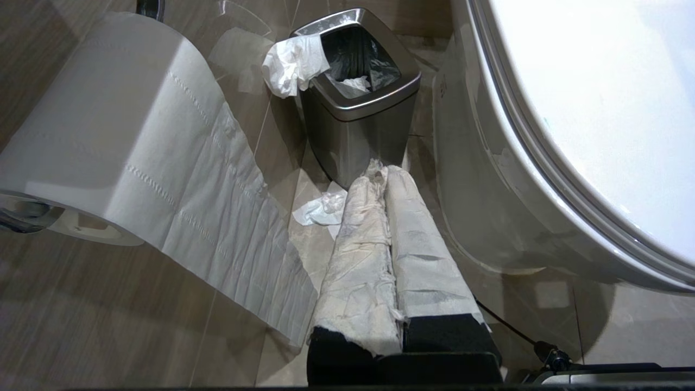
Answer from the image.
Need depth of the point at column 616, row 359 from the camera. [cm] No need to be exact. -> About 66 cm.
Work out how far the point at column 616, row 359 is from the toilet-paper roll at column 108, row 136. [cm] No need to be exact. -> About 85 cm.
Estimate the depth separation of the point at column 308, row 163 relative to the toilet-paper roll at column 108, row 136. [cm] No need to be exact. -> About 73 cm.
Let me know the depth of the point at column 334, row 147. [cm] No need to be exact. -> About 67 cm.
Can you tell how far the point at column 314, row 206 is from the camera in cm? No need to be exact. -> About 81 cm.
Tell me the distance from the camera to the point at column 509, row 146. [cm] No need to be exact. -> About 38 cm.
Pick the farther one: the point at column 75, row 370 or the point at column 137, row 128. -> The point at column 75, row 370.
